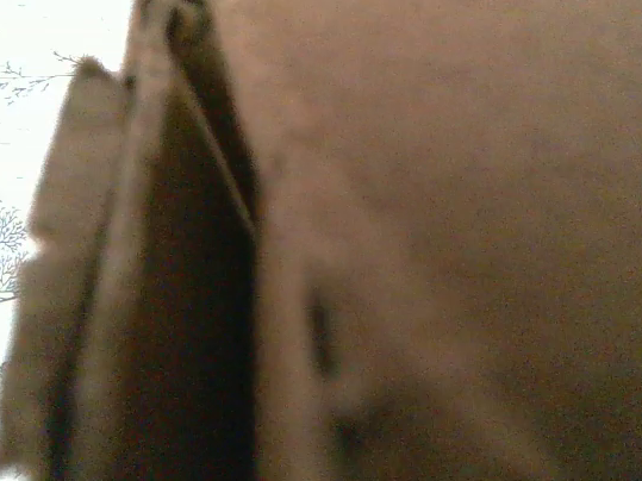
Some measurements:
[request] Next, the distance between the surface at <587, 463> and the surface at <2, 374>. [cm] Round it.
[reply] Just about 17 cm.
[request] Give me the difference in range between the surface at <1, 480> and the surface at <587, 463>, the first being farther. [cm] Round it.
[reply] My estimate is 9 cm.
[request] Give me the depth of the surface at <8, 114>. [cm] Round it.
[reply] The surface at <8, 114> sits about 16 cm away.
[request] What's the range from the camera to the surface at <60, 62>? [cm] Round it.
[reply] 16 cm.
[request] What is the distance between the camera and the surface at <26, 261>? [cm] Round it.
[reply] Approximately 16 cm.
